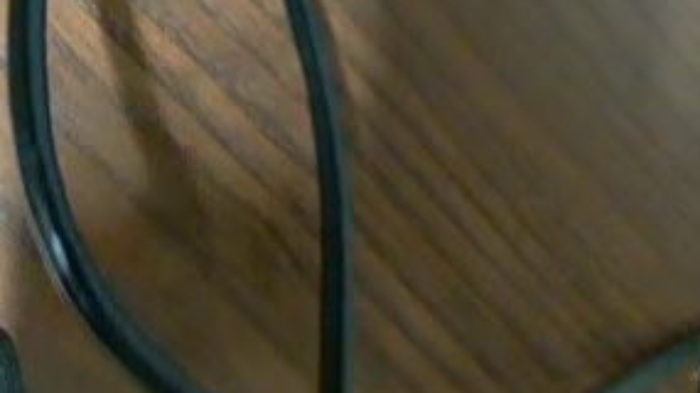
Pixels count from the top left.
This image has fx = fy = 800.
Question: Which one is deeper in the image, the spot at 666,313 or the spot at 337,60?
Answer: the spot at 666,313

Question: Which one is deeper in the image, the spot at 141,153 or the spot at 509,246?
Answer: the spot at 509,246

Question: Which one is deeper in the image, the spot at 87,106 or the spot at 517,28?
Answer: the spot at 517,28

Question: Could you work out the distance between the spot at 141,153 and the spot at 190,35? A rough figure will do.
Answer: 2 cm

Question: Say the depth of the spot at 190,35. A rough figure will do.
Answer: 13 cm

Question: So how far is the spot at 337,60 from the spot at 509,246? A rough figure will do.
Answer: 5 cm

